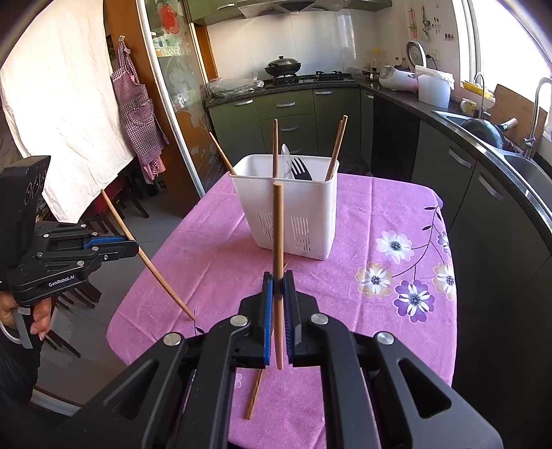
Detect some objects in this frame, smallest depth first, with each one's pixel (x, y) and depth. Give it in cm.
- white plastic basket: [309, 207]; 26.7 cm
- black fork: [299, 171]; 30.0 cm
- white rice cooker: [392, 78]; 95.5 cm
- checkered apron: [140, 124]; 99.9 cm
- black wok: [282, 66]; 137.8 cm
- gas stove: [336, 76]; 149.3 cm

